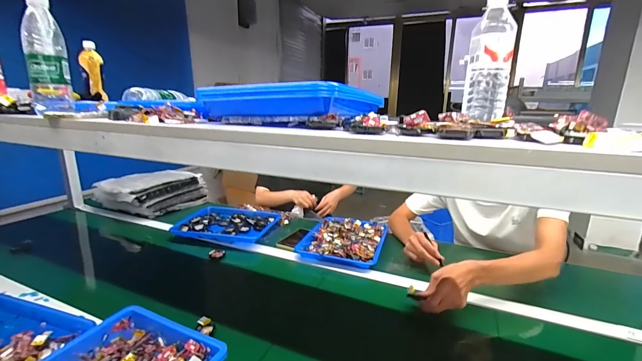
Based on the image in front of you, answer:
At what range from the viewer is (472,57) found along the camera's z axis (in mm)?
527

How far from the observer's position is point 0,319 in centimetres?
64.8

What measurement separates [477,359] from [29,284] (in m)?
1.525

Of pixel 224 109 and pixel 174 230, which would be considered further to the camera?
pixel 174 230

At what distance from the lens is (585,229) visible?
85.68 inches

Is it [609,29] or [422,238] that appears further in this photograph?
[609,29]

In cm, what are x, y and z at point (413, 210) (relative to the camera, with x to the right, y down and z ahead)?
(33.5, 10.8, 110.0)

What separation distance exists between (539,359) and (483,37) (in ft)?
3.304

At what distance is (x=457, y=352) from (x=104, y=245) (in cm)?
143.2

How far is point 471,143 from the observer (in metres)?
0.332

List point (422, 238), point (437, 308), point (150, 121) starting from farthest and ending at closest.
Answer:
point (422, 238) > point (437, 308) > point (150, 121)

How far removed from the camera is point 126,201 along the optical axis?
109.7 cm

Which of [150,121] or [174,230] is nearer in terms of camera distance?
[150,121]

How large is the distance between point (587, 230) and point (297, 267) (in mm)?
2337

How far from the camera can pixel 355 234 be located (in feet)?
3.297

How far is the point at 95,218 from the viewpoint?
4.004 ft

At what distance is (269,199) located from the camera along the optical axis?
145.7 centimetres

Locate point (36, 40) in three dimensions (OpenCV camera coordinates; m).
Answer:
(-0.522, -0.257, 0.559)

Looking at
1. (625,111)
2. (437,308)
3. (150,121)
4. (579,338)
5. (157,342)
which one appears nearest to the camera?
(150,121)

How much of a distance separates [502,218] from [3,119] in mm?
1281

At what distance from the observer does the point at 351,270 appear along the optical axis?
826mm

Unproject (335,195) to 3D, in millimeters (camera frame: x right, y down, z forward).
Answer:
(69, 69, 1412)

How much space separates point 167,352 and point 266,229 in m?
0.547
